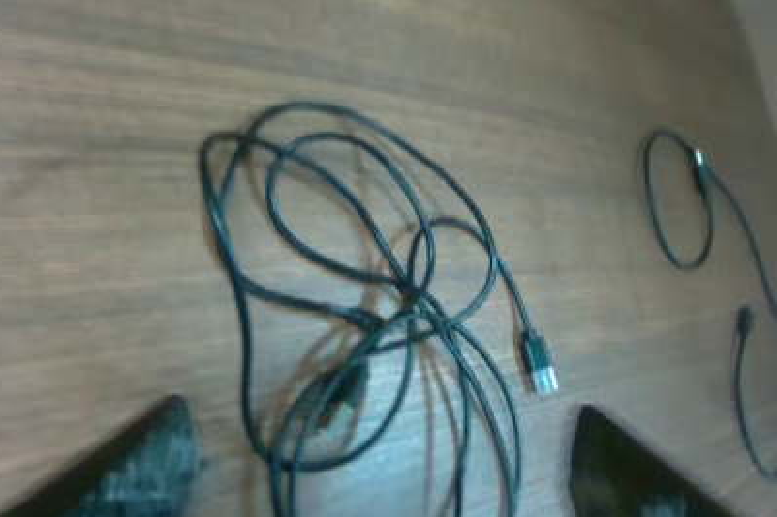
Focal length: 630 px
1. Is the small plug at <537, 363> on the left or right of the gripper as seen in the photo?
right
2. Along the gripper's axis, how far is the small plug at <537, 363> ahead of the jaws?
about 20.1 centimeters
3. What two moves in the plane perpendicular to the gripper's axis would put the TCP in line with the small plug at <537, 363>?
right by 8.1 centimeters, then down by 15.5 centimeters
